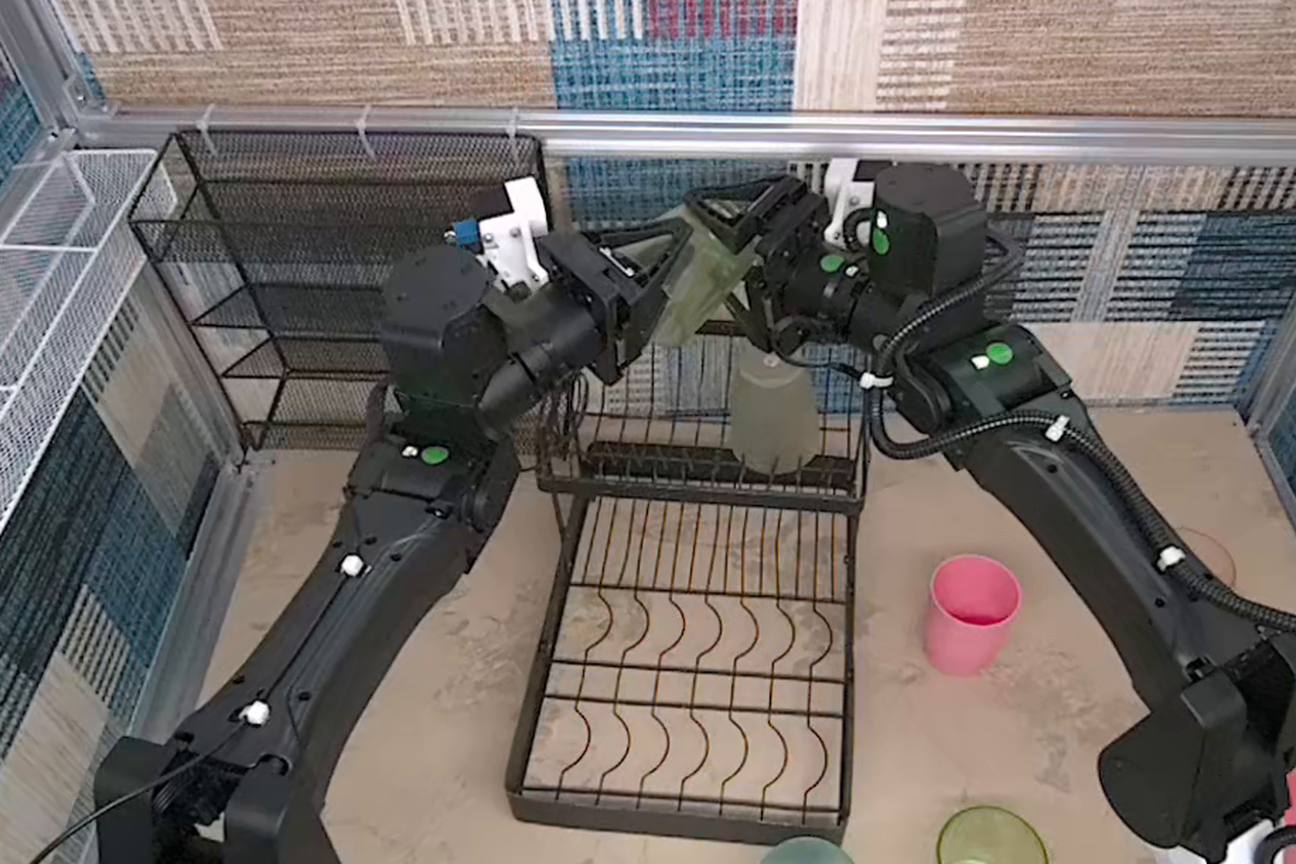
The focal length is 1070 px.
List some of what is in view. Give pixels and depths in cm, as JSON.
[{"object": "opaque pink cup", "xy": [969, 621], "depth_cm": 93.4}, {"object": "black mesh shelf rack", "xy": [265, 255], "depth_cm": 108.5}, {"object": "black two-tier dish rack", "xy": [692, 652], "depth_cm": 101.5}]
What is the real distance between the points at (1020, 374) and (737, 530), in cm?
50.6
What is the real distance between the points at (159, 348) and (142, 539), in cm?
20.3
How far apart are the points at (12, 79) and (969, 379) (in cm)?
83.3
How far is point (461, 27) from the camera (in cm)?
91.0
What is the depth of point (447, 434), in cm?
64.1
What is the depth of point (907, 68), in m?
0.954
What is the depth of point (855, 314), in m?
0.692
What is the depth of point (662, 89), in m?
0.963
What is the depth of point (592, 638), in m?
1.026
